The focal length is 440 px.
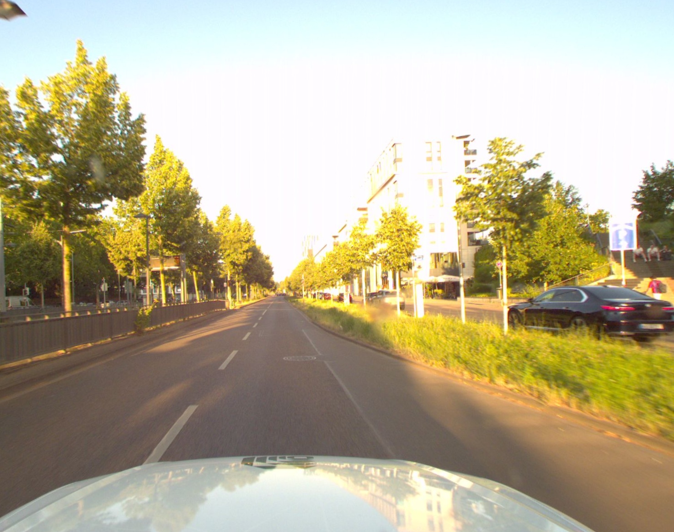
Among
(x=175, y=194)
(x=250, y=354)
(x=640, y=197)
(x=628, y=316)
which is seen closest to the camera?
(x=250, y=354)

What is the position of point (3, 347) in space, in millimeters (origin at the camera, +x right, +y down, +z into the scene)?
(-6042, 1447, 7131)

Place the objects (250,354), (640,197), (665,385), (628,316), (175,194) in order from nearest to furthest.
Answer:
(665,385) < (250,354) < (628,316) < (175,194) < (640,197)

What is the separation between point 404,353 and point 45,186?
9.45 m

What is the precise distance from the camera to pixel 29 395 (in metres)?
6.25

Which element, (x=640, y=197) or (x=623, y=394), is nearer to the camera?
(x=623, y=394)

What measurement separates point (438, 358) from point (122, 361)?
6.96 metres

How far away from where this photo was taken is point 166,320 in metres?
18.6

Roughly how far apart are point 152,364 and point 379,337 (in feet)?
20.7

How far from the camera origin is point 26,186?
978 centimetres

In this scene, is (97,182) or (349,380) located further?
(97,182)

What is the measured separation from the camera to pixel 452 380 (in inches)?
302

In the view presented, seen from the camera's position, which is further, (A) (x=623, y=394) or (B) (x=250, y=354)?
(B) (x=250, y=354)

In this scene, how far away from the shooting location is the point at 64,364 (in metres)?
8.30

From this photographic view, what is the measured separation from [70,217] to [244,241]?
1488 inches

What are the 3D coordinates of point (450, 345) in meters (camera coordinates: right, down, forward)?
(2.52, 1.85, 10.74)

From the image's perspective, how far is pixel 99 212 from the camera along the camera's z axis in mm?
12612

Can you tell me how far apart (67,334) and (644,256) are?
34842mm

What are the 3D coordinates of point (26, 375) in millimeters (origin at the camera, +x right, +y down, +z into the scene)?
(-5569, 1923, 7104)

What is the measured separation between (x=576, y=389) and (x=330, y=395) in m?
3.20

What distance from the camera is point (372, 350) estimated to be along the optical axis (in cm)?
1170

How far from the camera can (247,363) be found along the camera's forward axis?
933cm

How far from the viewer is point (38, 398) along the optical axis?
19.4 feet
